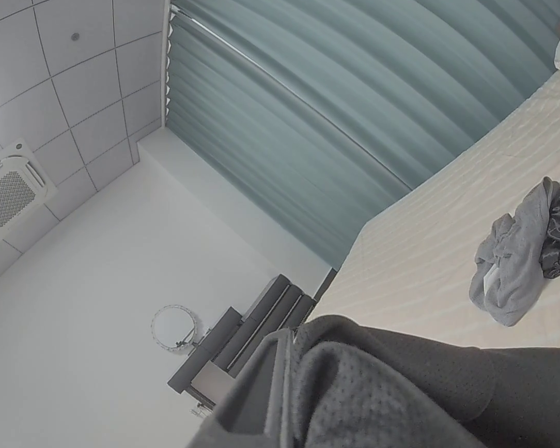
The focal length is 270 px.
**Question:** How far from the camera would you say point x=406, y=145 is?
Options: 1.64 m | 4.60 m | 2.75 m | 0.98 m
**Answer:** 1.64 m

**Question:** What's the camera depth reading for point x=433, y=89?
Options: 0.58 m | 1.28 m | 2.82 m
**Answer:** 1.28 m

**Question:** Say whether point x=350, y=24 sits closer to the lens than point x=173, y=368 does.
Options: No | Yes
**Answer:** Yes

